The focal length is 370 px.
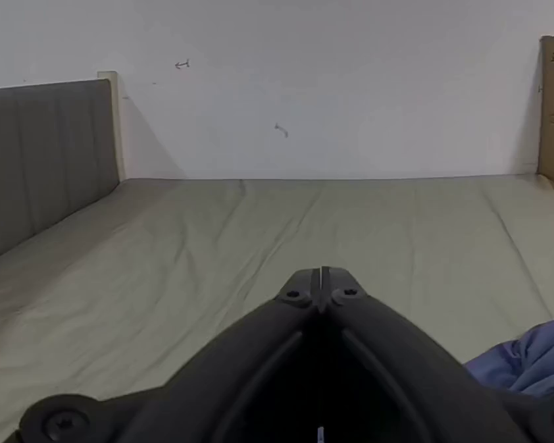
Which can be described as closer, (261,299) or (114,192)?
(261,299)

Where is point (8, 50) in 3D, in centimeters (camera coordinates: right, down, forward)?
(-114.5, -61.0, 119.6)

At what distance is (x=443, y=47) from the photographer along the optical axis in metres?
1.034

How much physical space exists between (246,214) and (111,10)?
87.7 centimetres

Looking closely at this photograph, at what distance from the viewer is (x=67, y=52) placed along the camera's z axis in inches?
46.16

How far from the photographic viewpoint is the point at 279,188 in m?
1.153

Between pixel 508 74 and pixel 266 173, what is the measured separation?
91.6 cm

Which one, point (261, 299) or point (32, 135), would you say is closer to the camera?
point (261, 299)

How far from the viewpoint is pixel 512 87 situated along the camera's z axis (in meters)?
1.057

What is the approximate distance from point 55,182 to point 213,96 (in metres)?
0.576

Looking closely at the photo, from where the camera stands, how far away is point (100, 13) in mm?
1104

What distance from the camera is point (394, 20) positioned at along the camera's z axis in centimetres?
102.0

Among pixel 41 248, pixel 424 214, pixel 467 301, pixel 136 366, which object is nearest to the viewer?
pixel 136 366

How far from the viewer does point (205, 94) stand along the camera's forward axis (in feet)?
3.875

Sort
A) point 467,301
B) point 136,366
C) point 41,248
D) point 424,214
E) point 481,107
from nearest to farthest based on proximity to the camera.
point 136,366 < point 467,301 < point 41,248 < point 424,214 < point 481,107

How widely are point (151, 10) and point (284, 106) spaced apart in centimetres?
57.2

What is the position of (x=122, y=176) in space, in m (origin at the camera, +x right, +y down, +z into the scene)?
(-0.563, -0.138, 1.299)

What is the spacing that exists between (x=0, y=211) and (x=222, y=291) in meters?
0.544

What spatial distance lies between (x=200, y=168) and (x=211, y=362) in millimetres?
1251

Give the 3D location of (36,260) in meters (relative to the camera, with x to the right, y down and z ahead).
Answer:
(-0.514, 0.114, 0.717)

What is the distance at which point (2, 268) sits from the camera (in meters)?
0.667

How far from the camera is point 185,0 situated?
1.063 metres

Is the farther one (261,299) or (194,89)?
(194,89)
